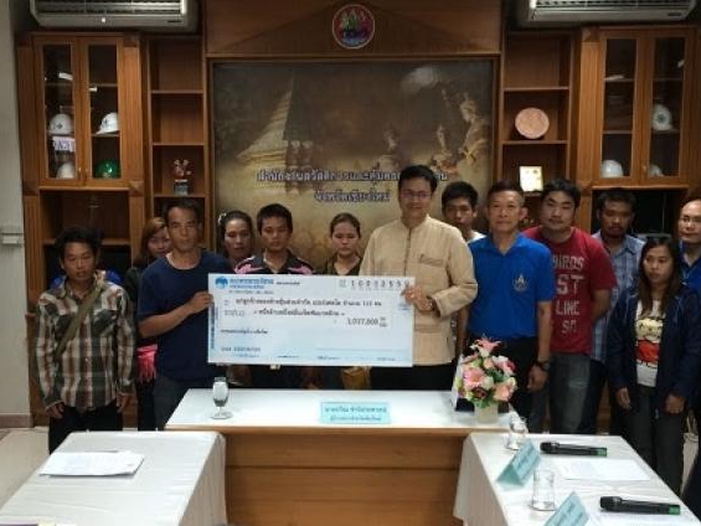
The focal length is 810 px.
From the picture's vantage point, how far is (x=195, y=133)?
5232 millimetres

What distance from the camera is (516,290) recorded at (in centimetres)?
345

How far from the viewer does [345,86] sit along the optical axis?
16.7 ft

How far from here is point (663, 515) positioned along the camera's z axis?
2.32 metres

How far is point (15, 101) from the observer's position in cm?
477

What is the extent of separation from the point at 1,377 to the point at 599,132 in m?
3.98

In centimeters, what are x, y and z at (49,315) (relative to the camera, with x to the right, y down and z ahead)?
(-120, 21, 315)

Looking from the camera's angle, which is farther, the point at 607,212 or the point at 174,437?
the point at 607,212

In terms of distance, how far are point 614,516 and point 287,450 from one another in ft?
4.43

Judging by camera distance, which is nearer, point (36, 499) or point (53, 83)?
point (36, 499)

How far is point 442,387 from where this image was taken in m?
3.62

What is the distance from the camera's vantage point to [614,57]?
4.98m

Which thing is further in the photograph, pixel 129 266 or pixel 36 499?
pixel 129 266

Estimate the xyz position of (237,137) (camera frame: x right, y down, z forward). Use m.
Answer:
(-0.72, -0.81, 5.13)

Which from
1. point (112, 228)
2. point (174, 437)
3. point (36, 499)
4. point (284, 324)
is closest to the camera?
point (36, 499)

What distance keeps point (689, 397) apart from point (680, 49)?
2468 millimetres

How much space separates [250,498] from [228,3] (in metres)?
3.00

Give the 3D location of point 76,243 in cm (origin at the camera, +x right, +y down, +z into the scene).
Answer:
(-108, -8, 313)

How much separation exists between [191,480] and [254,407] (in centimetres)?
77

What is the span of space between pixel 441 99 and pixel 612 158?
1.10 metres

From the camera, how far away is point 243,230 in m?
3.97

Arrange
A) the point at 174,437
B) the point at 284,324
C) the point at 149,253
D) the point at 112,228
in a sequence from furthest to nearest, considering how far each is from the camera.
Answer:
the point at 112,228, the point at 149,253, the point at 284,324, the point at 174,437

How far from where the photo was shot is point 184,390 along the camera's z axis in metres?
3.47
